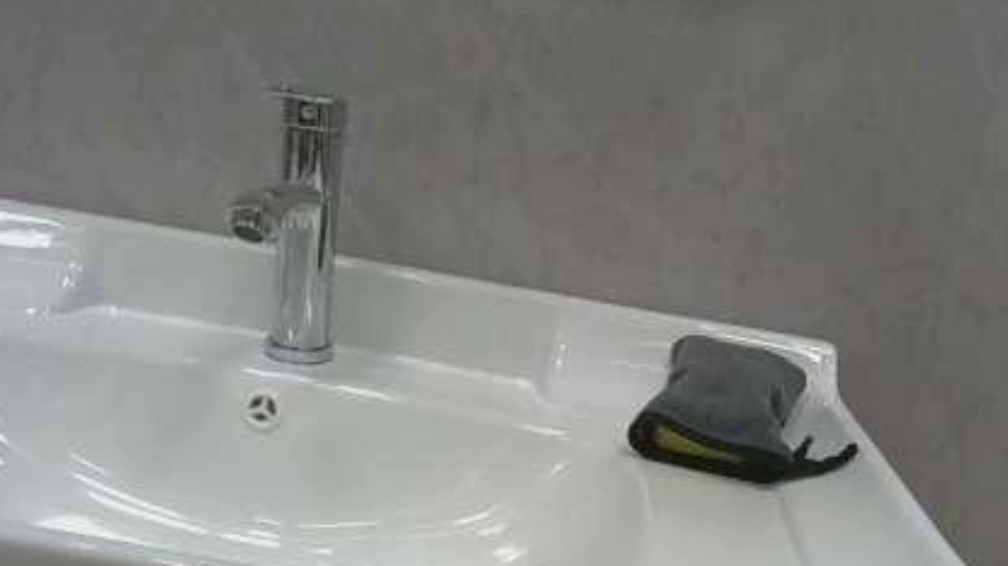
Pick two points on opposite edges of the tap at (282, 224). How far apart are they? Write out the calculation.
True size ≈ 19.1 cm
Edges: (276, 357), (290, 90)
Size in pixels = √((290 - 276)² + (357 - 90)²) = 267 px
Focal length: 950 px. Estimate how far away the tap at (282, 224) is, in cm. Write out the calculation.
Depth = focal length · true size / size in pixels = 950 · 19.1 / 267 = 68.0 cm
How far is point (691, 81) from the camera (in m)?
0.71
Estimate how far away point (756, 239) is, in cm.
74.0
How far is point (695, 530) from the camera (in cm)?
51.1
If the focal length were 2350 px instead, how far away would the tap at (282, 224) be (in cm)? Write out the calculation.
Depth = focal length · true size / size in pixels = 2350 · 19.1 / 267 = 168.1 cm
